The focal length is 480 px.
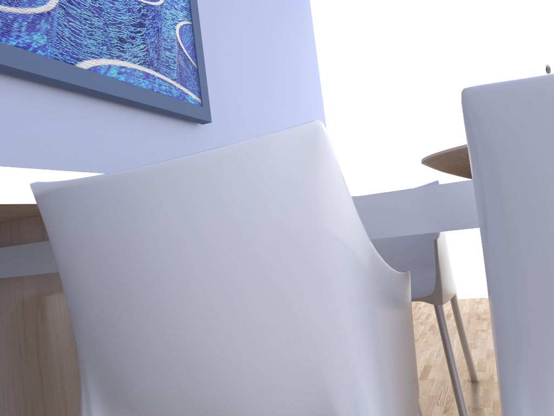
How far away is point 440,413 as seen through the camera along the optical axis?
1.61m

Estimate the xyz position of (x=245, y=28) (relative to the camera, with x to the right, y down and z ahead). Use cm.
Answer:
(-18, -104, 279)

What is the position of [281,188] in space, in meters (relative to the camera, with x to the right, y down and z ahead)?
(0.00, -0.02, 0.50)

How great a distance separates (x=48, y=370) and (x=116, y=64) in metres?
1.02

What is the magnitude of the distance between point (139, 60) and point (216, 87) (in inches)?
26.1

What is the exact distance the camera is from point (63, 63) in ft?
4.68

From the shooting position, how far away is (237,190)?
1.64ft

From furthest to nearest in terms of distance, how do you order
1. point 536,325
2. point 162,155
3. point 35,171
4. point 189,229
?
point 162,155 > point 35,171 > point 189,229 > point 536,325

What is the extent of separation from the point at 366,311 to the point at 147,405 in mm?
300

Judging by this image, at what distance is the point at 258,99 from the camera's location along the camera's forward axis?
282 centimetres

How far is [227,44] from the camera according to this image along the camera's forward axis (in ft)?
8.37

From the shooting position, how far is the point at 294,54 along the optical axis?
3472mm

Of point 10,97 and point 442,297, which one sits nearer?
point 10,97

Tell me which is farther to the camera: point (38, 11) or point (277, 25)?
point (277, 25)

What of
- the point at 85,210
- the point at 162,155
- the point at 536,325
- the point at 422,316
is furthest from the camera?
the point at 422,316

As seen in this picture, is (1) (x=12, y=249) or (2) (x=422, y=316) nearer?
(1) (x=12, y=249)

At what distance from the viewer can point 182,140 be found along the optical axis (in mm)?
2057

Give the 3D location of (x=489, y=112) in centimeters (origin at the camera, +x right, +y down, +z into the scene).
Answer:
(19, -8, 42)

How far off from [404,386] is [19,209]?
0.74 meters

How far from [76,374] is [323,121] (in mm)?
3144

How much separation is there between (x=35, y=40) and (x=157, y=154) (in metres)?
0.64

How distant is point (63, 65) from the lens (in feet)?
4.68

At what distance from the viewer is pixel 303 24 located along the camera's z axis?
12.3ft
